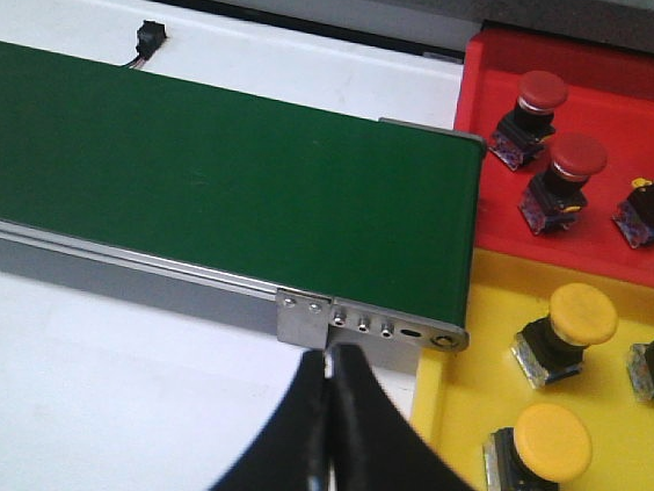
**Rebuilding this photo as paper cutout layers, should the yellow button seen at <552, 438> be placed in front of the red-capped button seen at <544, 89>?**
yes

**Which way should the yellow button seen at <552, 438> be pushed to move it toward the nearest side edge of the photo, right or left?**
right

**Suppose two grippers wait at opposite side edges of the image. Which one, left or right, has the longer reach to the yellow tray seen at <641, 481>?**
left

